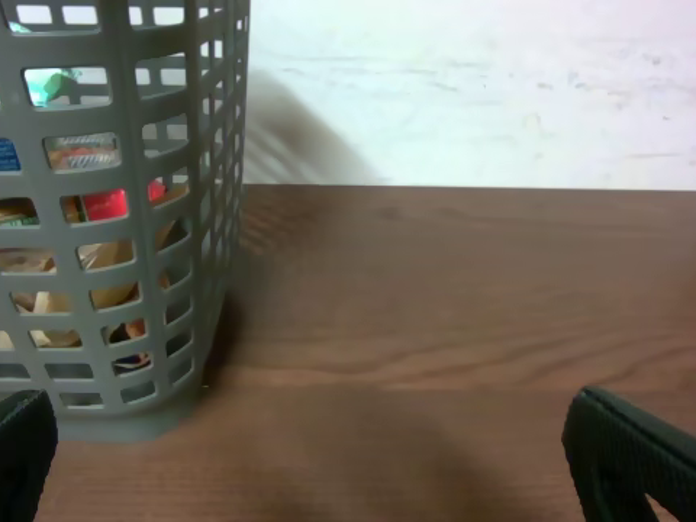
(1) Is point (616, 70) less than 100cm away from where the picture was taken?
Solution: yes
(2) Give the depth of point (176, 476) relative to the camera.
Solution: It's 26.0cm away.
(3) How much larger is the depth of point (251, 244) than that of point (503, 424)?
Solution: 17.5cm more distance.
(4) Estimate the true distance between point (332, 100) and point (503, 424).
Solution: Approximately 40.6cm.
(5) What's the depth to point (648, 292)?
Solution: I'd say 44.5cm.
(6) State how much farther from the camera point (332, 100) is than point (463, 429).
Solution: 25.9cm farther.
